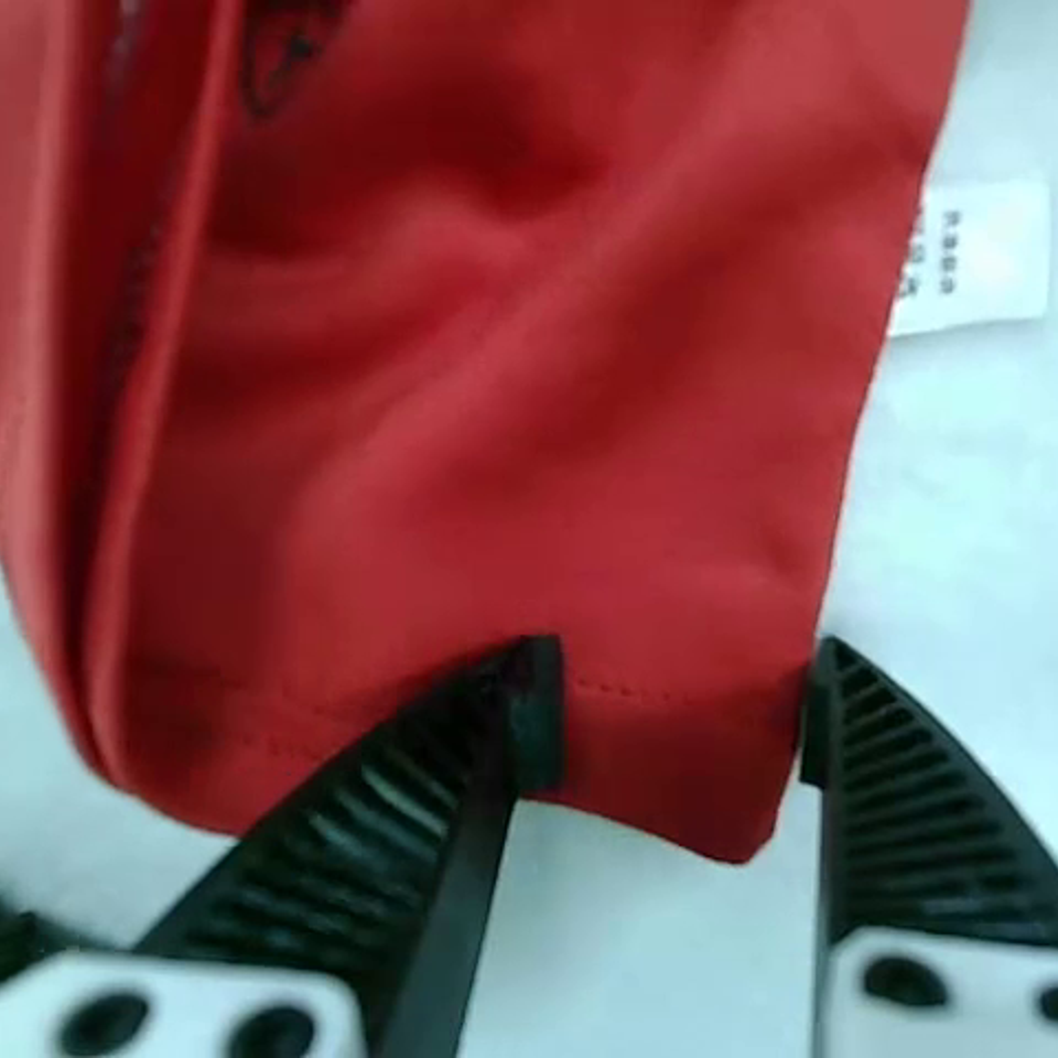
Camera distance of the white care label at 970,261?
I'd estimate 10.4cm.

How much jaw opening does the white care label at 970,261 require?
I'd say 1.4cm.

